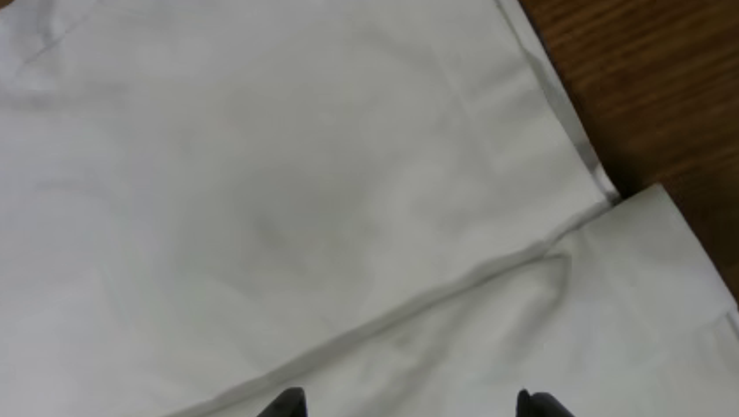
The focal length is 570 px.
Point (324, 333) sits 0.213 metres from the camera.
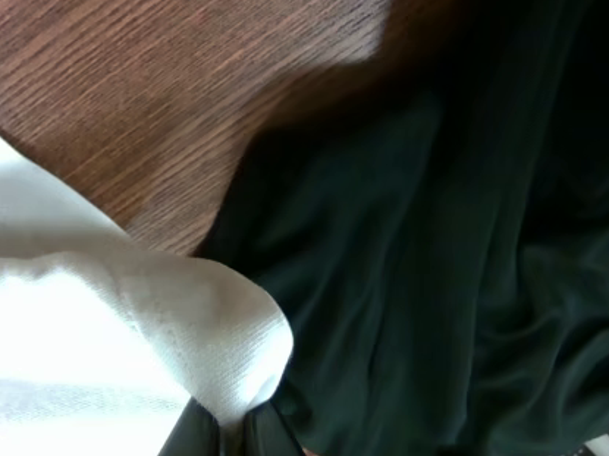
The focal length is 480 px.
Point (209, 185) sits 0.158 metres from the camera.
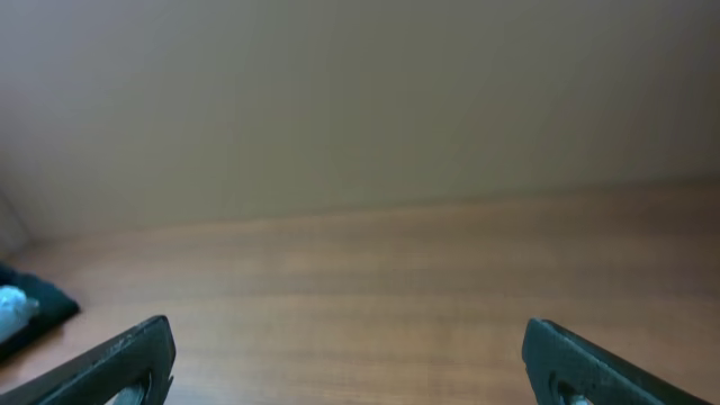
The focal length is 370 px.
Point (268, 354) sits 0.397 metres from the camera.
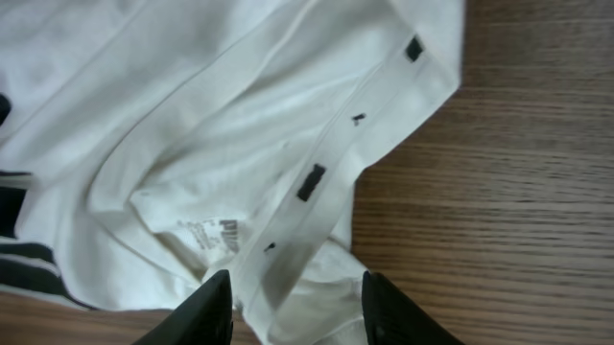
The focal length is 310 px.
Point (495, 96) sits 0.125 metres from the camera.
